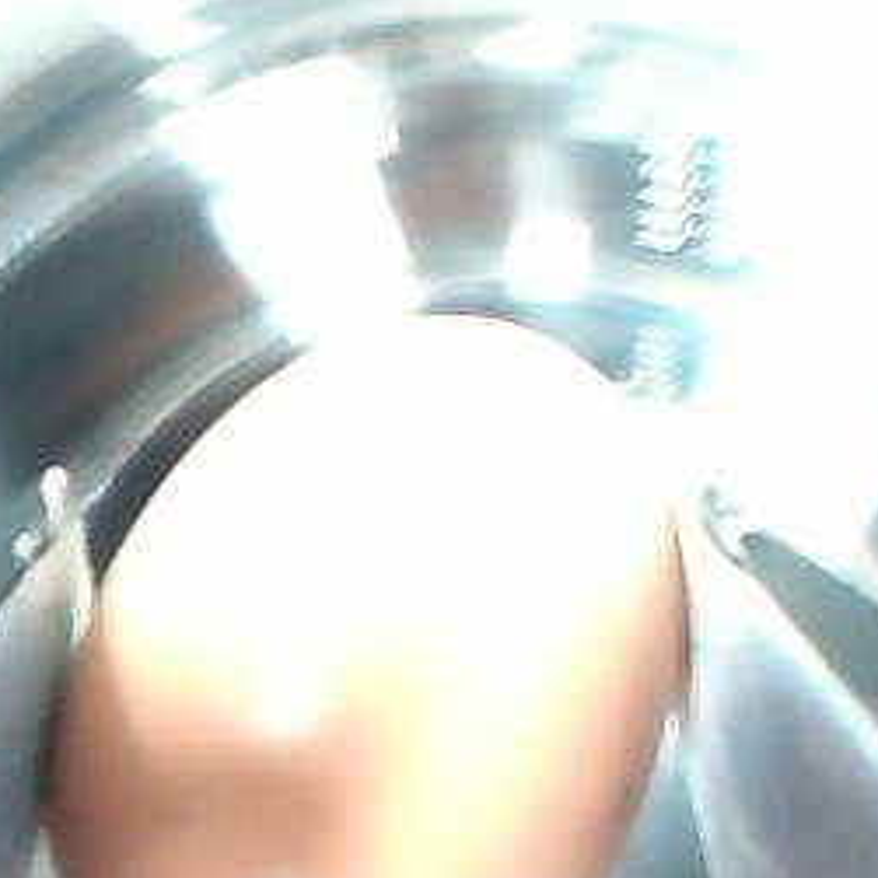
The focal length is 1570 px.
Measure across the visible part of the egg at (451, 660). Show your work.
True span ≈ 5.0 cm
Endpoints: (49, 748), (684, 610)
Span in pixels = √((684 − 49)² + (748 − 610)²) = 650 px
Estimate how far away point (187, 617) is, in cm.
11.2
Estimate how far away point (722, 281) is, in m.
0.281
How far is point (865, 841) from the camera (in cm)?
10.1
